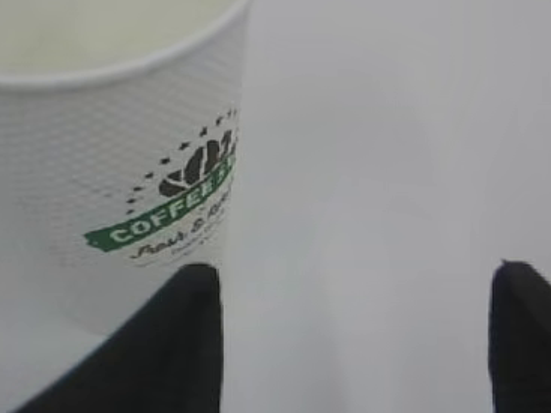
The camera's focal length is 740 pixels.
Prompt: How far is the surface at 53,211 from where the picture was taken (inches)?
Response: The camera is 7.2 in from the surface at 53,211.

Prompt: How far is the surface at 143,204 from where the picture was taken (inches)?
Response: The camera is 7.4 in from the surface at 143,204.

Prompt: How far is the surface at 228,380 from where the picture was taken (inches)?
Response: The camera is 9.1 in from the surface at 228,380.

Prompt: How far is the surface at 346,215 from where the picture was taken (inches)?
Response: The camera is 10.7 in from the surface at 346,215.

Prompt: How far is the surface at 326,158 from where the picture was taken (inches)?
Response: The camera is 11.5 in from the surface at 326,158.

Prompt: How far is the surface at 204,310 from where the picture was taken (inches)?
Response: The camera is 4.3 in from the surface at 204,310.

